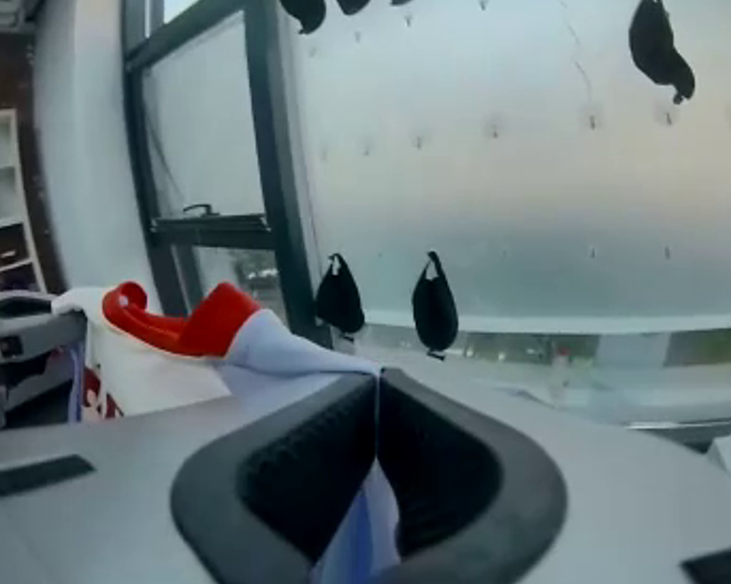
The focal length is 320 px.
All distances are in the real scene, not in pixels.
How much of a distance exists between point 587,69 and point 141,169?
1746 mm

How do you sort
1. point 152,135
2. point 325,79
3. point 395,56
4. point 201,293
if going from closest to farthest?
1. point 395,56
2. point 325,79
3. point 152,135
4. point 201,293

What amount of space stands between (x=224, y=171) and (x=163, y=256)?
72.3 centimetres

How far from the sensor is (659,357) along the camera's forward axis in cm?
71.0

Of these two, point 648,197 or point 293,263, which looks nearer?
point 648,197

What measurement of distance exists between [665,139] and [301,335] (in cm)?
113.7

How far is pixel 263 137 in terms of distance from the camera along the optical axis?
2.784 ft

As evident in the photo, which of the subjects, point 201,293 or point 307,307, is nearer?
point 307,307

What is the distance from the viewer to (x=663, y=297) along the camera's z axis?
24.44 inches

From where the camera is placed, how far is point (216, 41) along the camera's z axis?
870 mm

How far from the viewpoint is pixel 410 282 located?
3.039 ft

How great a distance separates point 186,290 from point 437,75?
1.567 metres

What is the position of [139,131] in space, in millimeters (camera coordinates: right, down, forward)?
(-1077, -692, 1209)

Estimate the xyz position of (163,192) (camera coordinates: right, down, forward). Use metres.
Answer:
(-0.942, -0.415, 1.306)

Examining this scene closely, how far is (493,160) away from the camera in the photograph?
68.4 cm

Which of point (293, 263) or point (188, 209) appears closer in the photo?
point (293, 263)

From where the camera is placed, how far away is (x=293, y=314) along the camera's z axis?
3.484 ft

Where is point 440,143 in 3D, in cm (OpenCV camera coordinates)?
(18.6, -36.3, 72.4)

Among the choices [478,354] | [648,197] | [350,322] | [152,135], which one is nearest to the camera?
[648,197]

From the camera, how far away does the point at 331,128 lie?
845mm

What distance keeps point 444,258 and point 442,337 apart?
0.222m

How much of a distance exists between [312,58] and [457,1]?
1.474ft

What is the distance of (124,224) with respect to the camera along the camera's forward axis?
1326 mm
